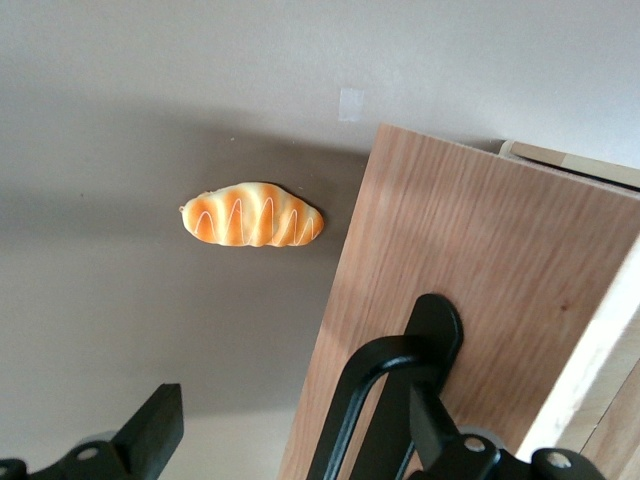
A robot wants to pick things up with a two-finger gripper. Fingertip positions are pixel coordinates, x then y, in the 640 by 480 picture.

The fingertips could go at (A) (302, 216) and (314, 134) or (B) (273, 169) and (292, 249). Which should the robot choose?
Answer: B

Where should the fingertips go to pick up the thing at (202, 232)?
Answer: [[251, 248], [262, 170]]

